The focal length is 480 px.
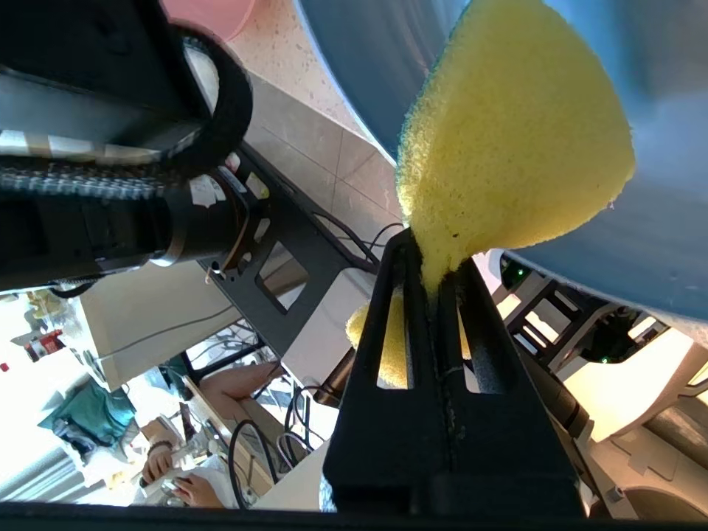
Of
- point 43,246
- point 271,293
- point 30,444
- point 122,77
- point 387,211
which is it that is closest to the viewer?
point 122,77

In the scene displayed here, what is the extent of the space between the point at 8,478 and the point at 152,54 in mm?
4584

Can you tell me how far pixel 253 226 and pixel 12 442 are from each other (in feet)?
13.286

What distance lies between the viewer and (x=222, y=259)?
50.2 cm

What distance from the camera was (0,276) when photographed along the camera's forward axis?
32.4cm

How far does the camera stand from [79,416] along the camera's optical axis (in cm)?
354.1

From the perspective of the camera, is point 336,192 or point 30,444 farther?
point 30,444

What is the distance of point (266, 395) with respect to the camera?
7.336ft

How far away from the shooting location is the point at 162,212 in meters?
0.428

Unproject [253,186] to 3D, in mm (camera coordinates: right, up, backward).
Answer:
(-101, 80, -488)

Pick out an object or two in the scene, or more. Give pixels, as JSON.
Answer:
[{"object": "sponge", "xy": [511, 147]}]

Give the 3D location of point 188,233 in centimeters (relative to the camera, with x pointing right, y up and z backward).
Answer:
(-15.0, 2.9, -44.2)

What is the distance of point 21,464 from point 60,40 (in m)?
4.538

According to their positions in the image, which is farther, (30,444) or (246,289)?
(30,444)

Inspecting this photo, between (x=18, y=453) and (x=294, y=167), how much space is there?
11.008 feet

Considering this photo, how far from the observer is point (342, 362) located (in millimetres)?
455

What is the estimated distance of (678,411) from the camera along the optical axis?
1.133 metres

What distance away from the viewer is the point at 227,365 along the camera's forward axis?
87.97 inches
